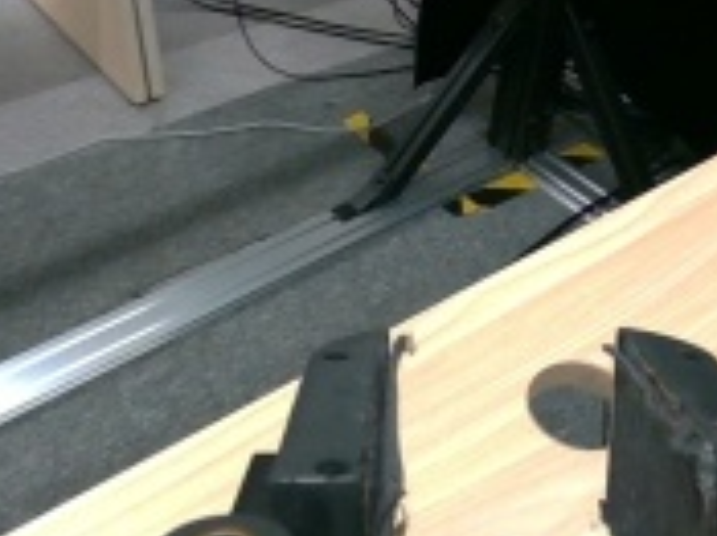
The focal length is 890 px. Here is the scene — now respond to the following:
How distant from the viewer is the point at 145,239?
139.3 cm

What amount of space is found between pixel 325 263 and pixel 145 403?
1.159 feet

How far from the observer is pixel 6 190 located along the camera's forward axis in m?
1.464

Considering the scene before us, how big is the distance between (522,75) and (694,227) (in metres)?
1.008

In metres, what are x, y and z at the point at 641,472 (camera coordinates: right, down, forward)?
(0.032, 0.023, 0.095)

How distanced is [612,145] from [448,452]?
1.117 m

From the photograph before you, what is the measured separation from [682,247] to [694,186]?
0.187ft

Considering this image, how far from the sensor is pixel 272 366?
4.002 feet

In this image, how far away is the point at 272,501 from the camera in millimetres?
75

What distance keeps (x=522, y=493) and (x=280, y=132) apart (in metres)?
1.308

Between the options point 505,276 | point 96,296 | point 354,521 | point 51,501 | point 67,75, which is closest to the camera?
point 354,521

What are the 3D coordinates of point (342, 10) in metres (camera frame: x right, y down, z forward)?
(-0.029, -0.541, 1.933)

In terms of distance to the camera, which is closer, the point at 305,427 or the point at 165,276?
the point at 305,427

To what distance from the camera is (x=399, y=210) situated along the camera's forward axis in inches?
57.06

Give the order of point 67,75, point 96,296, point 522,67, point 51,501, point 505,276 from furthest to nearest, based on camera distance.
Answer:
point 67,75
point 522,67
point 96,296
point 51,501
point 505,276

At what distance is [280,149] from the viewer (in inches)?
61.86

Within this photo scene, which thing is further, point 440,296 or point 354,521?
point 440,296

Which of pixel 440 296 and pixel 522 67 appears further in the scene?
pixel 522 67

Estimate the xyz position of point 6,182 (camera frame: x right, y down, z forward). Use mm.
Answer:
(-556, -134, 1480)

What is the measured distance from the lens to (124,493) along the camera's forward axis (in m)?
0.349

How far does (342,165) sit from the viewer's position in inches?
60.91

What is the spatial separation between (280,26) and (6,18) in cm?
53.2

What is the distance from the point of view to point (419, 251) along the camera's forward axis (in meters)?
1.397
